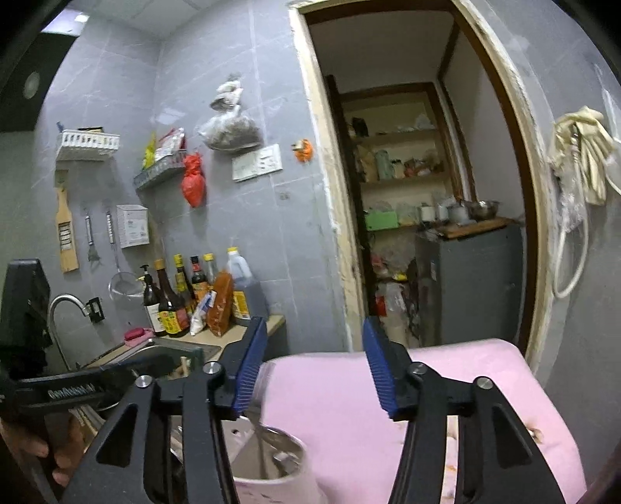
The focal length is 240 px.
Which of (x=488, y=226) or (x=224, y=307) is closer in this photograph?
(x=224, y=307)

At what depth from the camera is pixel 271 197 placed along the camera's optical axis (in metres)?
0.718

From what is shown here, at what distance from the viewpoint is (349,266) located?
713mm

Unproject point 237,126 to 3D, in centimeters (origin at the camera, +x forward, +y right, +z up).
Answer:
(61.0, -22.4, 41.0)

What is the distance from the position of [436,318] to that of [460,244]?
0.414 meters

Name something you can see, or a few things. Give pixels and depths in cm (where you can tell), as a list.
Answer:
- holder (271,468)
- pink cloth (369,395): 34.1 cm

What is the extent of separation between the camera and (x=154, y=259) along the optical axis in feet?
2.793

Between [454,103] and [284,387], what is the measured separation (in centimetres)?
200.0

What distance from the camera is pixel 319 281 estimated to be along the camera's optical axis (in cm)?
73.3

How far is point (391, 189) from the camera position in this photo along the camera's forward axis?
6.136ft

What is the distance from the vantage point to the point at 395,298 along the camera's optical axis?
1.561 m

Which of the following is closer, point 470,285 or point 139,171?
point 139,171

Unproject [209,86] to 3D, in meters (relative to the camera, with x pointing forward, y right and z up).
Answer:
(0.696, -0.412, 0.703)

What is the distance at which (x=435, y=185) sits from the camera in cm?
175.7

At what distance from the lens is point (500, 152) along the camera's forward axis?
0.865 m

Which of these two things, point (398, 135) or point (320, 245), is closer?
point (320, 245)

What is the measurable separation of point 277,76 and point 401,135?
141.7cm

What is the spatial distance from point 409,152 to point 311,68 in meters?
1.453
